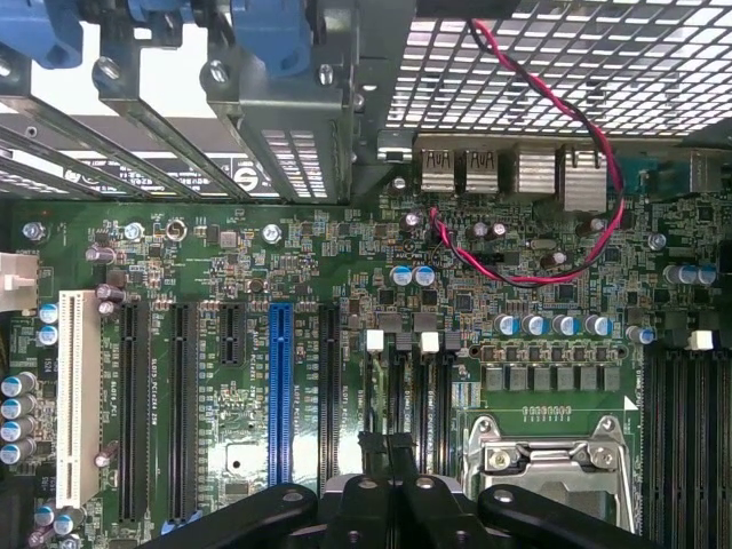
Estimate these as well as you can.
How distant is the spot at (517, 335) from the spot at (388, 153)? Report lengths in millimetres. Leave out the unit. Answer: 97
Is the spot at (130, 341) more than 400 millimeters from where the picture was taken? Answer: no
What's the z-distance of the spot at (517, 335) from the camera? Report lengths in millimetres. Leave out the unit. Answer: 199
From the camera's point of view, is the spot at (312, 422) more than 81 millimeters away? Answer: yes
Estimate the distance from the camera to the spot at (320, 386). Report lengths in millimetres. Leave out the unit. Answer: 195
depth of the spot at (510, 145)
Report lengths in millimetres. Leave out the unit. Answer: 172
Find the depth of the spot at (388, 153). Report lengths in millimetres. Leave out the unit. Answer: 173
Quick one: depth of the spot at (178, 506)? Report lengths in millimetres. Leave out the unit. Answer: 189
